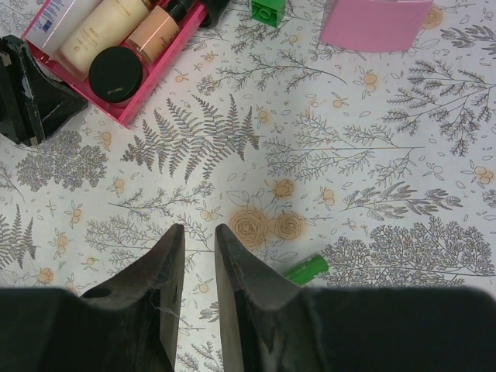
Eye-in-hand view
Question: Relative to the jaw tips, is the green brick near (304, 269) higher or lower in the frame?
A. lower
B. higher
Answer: A

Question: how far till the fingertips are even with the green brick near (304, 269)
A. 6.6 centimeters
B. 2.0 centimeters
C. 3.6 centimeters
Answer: A

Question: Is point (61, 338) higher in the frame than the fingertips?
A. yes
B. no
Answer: B

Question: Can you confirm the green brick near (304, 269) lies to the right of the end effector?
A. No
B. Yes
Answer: B

